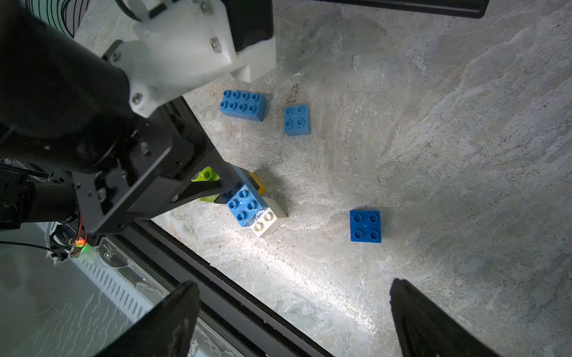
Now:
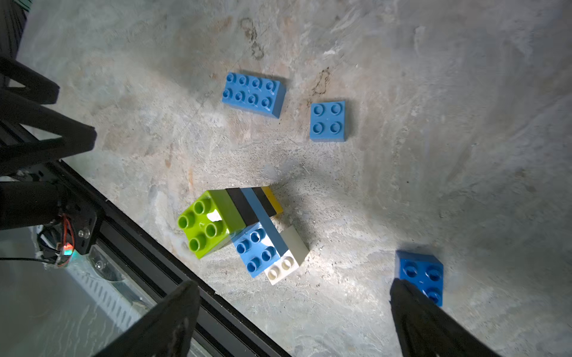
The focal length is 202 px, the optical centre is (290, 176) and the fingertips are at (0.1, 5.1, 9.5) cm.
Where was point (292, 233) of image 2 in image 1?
[273, 203]
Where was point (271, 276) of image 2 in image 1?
[256, 229]
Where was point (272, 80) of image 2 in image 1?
[257, 93]
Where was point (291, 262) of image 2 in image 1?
[271, 216]
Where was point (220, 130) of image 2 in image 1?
[218, 133]
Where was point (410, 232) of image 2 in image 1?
[359, 195]
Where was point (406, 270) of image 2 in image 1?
[354, 217]
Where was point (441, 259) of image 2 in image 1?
[382, 211]
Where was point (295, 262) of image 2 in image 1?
[274, 216]
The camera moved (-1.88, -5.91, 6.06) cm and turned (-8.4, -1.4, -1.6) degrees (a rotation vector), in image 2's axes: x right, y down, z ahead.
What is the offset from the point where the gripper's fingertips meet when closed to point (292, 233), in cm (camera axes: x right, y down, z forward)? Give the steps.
Match in image 1: (273, 203)
Lens distortion: small
Corrected for the turn = (273, 203) rotated by (8.4, 1.4, 1.6) degrees = (278, 173)
Shift in y = 173 - 233 = -60 px
Pixels from centre = 173 - 176 = -3 px
Depth = (focal length * move down - pixels from centre * move ahead) / shift = (202 * (-5.91) - (-3) * 6.06) / (-60) = (-1193.82 - (-18.18)) / (-60) = -1175.64 / (-60) = 19.6 cm
Right of the camera ≈ 0.1 cm
Down from the camera ≈ 5.2 cm
From the fingertips = (right, down, depth) - fingertips = (0.1, 5.2, 19.6) - (0.1, 5.1, 9.5) = (0.0, 0.1, 10.1) cm
Is that point where the fingertips would close? no
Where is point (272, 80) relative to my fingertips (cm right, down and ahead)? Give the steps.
Match in image 1: (257, 93)
Lens distortion: small, but non-square pixels can throw off triangulation
Estimated depth ≈ 20.0 cm
Right of the camera ≈ -1.8 cm
Down from the camera ≈ -8.9 cm
From the fingertips = (right, down, depth) - fingertips = (-1.8, -8.9, 20.0) - (0.1, 5.1, 9.5) = (-1.9, -14.0, 10.5) cm
Is that point where the fingertips would close? no
